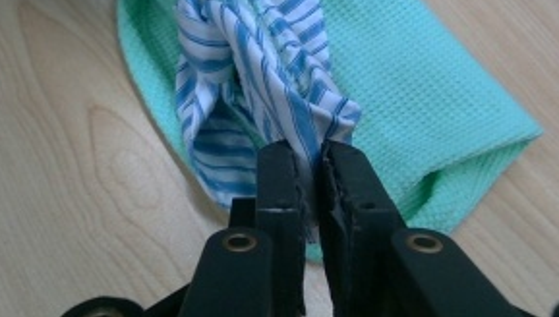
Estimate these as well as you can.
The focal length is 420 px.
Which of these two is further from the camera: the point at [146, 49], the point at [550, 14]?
Probably the point at [550, 14].
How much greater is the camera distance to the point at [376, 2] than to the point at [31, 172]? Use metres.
The point at [376, 2] is farther by 0.024 metres.
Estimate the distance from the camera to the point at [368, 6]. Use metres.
About 0.166 metres.
